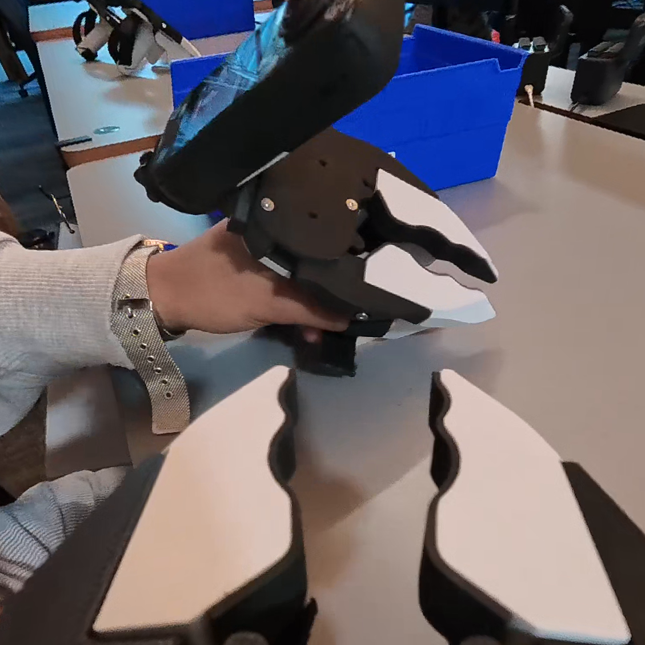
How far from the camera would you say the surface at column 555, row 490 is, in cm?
7.9 cm
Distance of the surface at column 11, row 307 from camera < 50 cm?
yes
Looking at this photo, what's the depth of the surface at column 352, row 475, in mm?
216 mm
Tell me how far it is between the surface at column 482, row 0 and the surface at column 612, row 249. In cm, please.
257.2 cm
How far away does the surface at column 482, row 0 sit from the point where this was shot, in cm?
241.8 cm
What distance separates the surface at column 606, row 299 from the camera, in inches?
11.8 in
